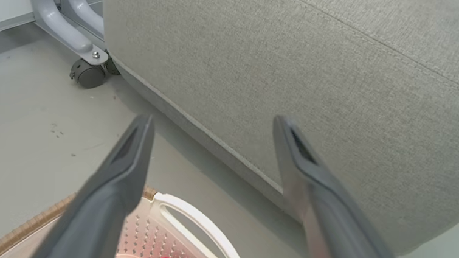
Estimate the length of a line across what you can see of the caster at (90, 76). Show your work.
True span ≈ 6.4 cm
Opposite edges: (71, 69), (104, 81)
Span in pixels = √((104 - 71)² + (81 - 69)²) = 35 px
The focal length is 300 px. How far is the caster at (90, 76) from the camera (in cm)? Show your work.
Distance from the camera = focal length · true span / span in pixels = 300 · 6.4 / 35 = 54.9 cm
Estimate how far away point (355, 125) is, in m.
0.28
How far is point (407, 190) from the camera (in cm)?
27.6
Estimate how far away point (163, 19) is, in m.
0.37
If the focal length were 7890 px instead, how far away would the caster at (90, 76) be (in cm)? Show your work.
Distance from the camera = focal length · true span / span in pixels = 7890 · 6.4 / 35 = 1442.7 cm
